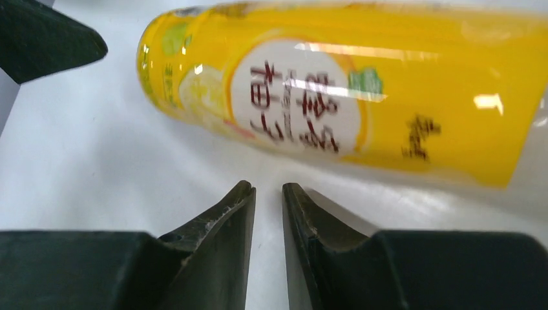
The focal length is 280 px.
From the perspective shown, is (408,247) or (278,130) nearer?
(408,247)

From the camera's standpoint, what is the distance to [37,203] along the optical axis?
0.372 m

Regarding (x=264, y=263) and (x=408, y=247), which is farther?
(x=264, y=263)

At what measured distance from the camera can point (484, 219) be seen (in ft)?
0.359

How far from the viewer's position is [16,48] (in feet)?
0.494

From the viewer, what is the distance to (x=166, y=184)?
22.6 cm

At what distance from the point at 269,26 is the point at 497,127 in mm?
77

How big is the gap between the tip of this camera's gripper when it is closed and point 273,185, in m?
0.019

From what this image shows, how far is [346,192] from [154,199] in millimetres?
162

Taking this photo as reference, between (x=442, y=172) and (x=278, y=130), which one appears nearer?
(x=442, y=172)

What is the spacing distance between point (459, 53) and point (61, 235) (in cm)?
9.2

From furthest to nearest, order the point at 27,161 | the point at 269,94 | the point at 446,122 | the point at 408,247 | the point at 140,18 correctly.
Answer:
the point at 27,161, the point at 140,18, the point at 269,94, the point at 446,122, the point at 408,247

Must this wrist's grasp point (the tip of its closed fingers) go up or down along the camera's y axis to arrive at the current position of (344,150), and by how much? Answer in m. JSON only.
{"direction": "up", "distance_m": 0.020}

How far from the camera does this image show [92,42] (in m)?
0.143

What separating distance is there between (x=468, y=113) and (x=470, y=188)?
0.058m

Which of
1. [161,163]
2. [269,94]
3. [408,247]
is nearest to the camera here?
[408,247]

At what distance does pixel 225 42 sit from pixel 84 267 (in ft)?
0.327

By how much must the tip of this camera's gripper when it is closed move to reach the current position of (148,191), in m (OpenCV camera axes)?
(-0.102, 0.014, 0.088)

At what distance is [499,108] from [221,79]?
0.091m

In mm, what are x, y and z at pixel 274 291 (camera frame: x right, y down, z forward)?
(1, 77, 154)

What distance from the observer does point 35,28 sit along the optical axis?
14.2 cm

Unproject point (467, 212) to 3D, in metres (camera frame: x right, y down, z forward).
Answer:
(0.080, 0.024, 0.113)

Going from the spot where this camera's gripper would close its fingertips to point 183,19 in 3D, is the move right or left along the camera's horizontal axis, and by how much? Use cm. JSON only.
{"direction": "left", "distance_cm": 4.0}

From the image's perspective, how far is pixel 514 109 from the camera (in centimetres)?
6.7

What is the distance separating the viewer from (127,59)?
30.7 centimetres

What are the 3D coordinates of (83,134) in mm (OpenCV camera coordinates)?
(-228, -23, 334)

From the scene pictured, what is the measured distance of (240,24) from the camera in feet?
0.363
